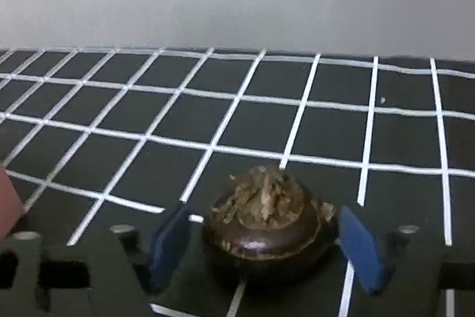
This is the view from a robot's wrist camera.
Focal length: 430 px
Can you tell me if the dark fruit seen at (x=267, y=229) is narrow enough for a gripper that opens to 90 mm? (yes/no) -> yes
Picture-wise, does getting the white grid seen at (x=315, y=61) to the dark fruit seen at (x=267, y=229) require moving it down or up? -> down
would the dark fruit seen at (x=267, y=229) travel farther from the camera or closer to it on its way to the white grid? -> farther
